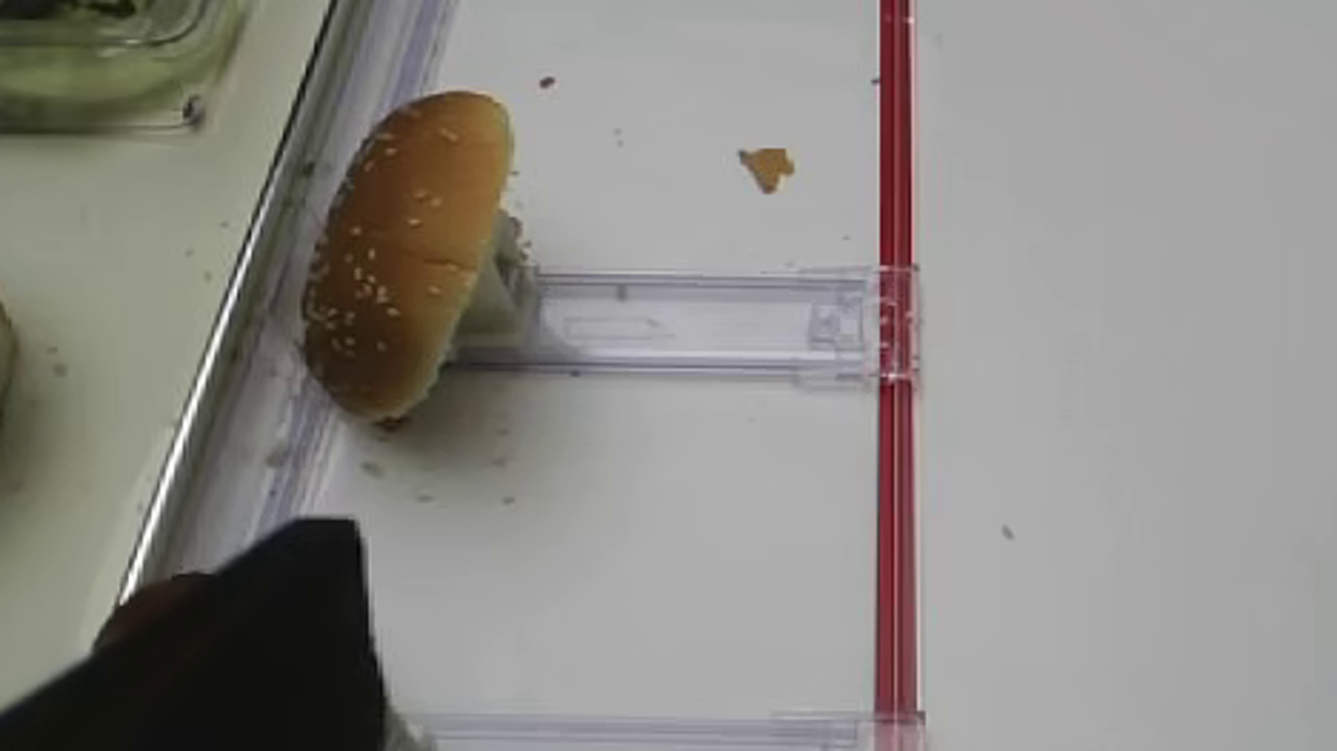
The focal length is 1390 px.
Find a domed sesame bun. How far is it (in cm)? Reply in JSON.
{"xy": [409, 292], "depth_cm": 32.8}
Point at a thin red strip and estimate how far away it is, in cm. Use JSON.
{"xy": [895, 344], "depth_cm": 40.7}
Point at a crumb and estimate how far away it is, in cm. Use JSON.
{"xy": [764, 167], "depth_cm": 45.0}
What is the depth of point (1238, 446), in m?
0.39
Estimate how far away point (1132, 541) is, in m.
0.37
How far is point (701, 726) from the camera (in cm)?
33.8
